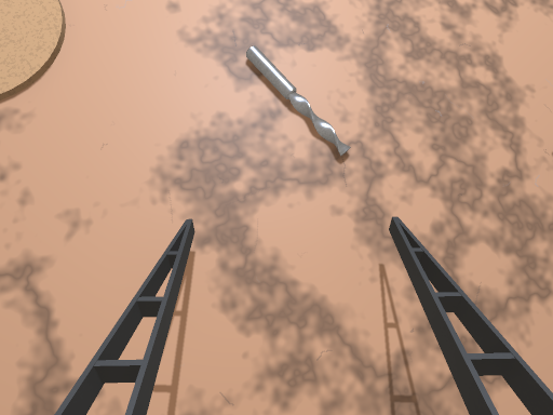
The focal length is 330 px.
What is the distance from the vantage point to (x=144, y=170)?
0.572 ft

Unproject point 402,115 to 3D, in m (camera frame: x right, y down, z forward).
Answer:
(0.076, -0.055, 0.199)

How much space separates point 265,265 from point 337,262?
38mm

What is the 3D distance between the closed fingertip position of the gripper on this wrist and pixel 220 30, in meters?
0.13

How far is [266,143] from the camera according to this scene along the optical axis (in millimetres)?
185

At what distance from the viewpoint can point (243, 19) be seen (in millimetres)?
204

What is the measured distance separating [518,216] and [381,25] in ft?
0.47

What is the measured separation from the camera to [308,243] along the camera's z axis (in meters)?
0.17

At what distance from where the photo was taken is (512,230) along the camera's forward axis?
0.616ft

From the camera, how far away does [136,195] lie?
0.17m

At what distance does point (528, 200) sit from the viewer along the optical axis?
7.62 inches

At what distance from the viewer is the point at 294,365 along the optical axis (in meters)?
0.16

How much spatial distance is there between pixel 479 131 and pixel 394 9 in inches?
3.82

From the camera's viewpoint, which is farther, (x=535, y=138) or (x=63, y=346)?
(x=535, y=138)

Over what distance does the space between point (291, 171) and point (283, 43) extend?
83 millimetres

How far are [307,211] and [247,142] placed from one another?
51mm

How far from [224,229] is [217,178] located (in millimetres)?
28

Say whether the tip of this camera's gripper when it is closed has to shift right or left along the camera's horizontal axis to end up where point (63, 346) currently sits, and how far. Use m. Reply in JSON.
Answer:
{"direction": "left", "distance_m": 0.105}

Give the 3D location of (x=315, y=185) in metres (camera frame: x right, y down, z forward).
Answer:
(0.022, -0.012, 0.182)

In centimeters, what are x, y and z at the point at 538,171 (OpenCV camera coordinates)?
(15.8, -2.2, 19.9)

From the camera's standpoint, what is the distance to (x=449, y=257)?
18.0 cm

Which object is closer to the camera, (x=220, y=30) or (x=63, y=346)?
(x=63, y=346)

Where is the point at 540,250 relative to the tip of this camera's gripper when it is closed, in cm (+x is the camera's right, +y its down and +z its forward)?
(14.1, 1.6, 2.9)
